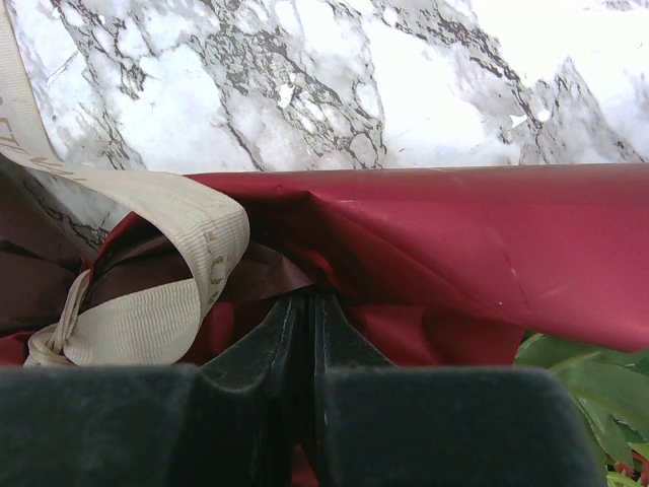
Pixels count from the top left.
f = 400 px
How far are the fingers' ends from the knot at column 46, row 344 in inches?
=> 3.4 in
